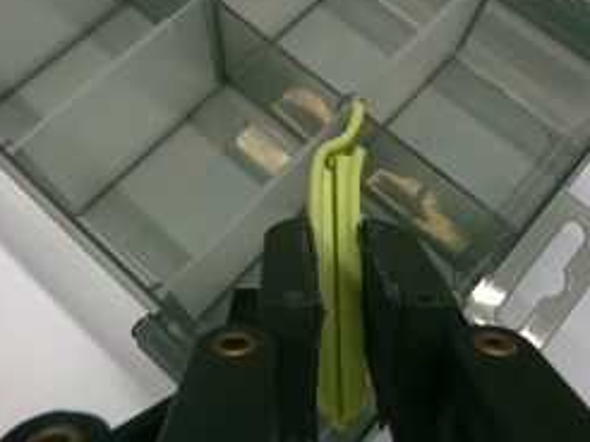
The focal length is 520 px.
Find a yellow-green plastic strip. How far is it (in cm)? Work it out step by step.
Pixel: (341, 282)
Edge pixels: (336, 138), (339, 431)
Apparent span = sqrt((339 - 336)^2 + (431 - 138)^2) = 293 px
Actual span ≈ 5.0 cm
Depth = focal length * actual span / apparent span = 520 * 5.0 / 293 = 8.9 cm
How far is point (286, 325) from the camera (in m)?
0.072
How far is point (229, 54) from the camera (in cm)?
15.0
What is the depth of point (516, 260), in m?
0.117
